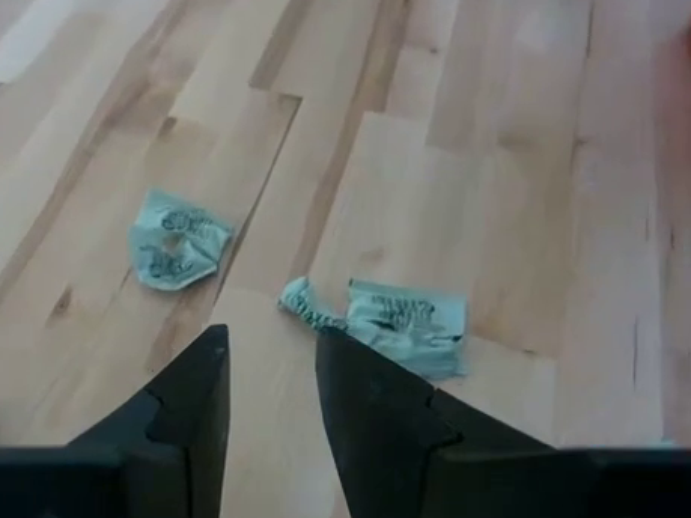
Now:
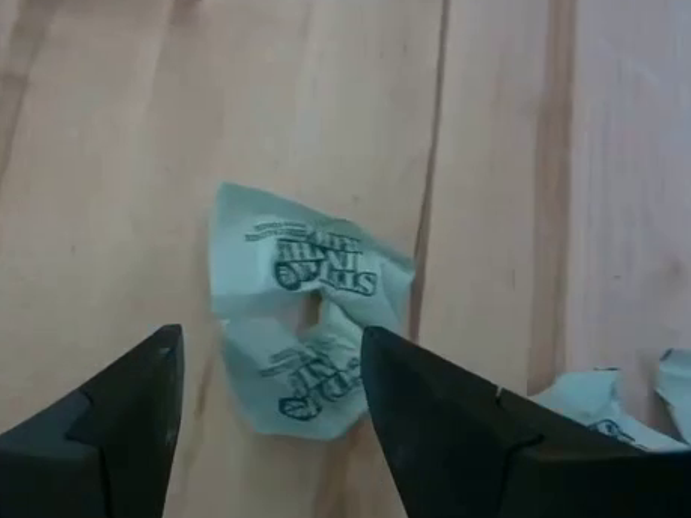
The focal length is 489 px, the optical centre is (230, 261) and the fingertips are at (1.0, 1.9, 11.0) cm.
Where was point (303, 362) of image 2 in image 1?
[165, 254]
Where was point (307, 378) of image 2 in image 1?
[163, 258]
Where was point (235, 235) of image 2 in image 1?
[151, 210]
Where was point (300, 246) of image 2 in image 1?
[179, 216]
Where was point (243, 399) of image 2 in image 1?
[134, 264]
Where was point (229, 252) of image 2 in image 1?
[146, 215]
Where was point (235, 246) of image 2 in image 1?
[150, 213]
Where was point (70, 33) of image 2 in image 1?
[116, 138]
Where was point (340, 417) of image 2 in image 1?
[177, 281]
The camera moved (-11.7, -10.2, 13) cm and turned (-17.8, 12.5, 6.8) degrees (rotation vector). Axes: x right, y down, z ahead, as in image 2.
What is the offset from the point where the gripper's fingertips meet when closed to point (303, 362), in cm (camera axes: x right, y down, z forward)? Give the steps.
In image 1: (165, 254)
Lens distortion: small
Without the rotation = (165, 254) rotated by (17.8, -12.5, -6.8) degrees = (34, 107)
Shift in x = 34 - 303 = -269 px
Pixels from centre = 34 - 230 = -196 px
Depth = (focal length * move right - pixels from centre * move ahead) / shift = (489 * (-11.7) - (-196) * 13) / (-269) = (-5721.3 - (-2548)) / (-269) = -3173.3 / (-269) = 11.8 cm
Right of the camera = (x - centre x) * depth / focal length = (303 - 230) * 11.8 / 489 = 1.8 cm
Down from the camera = (y - centre y) * depth / focal length = (362 - 261) * 11.8 / 489 = 2.4 cm
Offset = (right, down, depth) - fingertips = (1.8, 2.4, 11.8) - (1.0, 1.9, 11.0) = (0.8, 0.5, 0.8) cm
Between the fingers? maybe
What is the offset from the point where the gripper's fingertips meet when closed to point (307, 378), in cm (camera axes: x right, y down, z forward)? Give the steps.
In image 1: (163, 258)
Lens distortion: small
Without the rotation = (163, 258) rotated by (17.8, -12.5, -6.8) degrees = (32, 112)
Shift in x = 32 - 307 = -275 px
Pixels from centre = 32 - 230 = -198 px
Depth = (focal length * move right - pixels from centre * move ahead) / shift = (489 * (-11.7) - (-198) * 13) / (-275) = (-5721.3 - (-2574)) / (-275) = -3147.3 / (-275) = 11.4 cm
Right of the camera = (x - centre x) * depth / focal length = (307 - 230) * 11.4 / 489 = 1.8 cm
Down from the camera = (y - centre y) * depth / focal length = (378 - 261) * 11.4 / 489 = 2.7 cm
Offset = (right, down, depth) - fingertips = (1.8, 2.7, 11.4) - (1.0, 1.9, 11.0) = (0.8, 0.8, 0.4) cm
Between the fingers? yes
